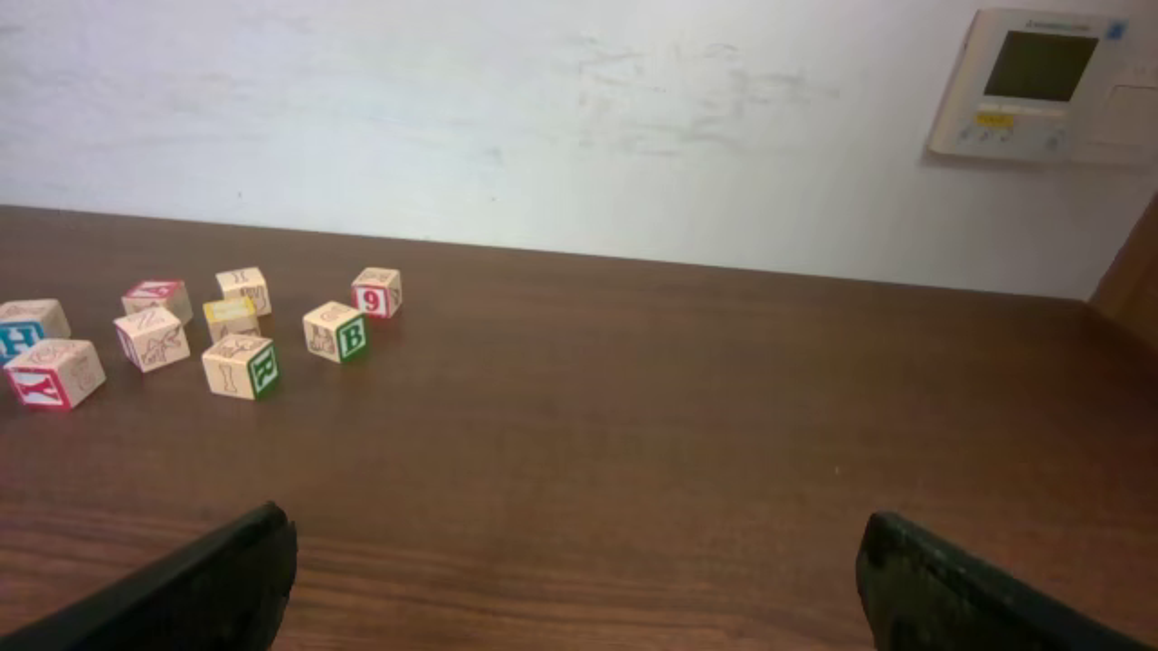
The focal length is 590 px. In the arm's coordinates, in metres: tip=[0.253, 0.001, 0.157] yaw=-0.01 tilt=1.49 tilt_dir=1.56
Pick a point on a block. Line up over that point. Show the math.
Block: at (55, 371)
Spot straight below the gripper: below the image
Error right in the image: about -0.296 m
Error up in the image: about 0.216 m
Image right, in the arm's axes = (cos(yaw), sin(yaw)) = (cos(-0.01), sin(-0.01)) = (1.000, -0.010)
Image up, in the arm's axes = (-sin(yaw), cos(yaw)) = (0.010, 1.000)
Move = error right * image right + error up * image up = -0.296 * (1.000, -0.010) + 0.216 * (0.010, 1.000) = (-0.294, 0.219) m
Goal = tip + move = (0.253, 0.001) + (-0.294, 0.219) = (-0.041, 0.220) m
Distance to move = sqrt((-0.294)^2 + 0.219^2) = 0.367 m
Already lined up (within 0.02 m)? 0.367 >= 0.02, so no
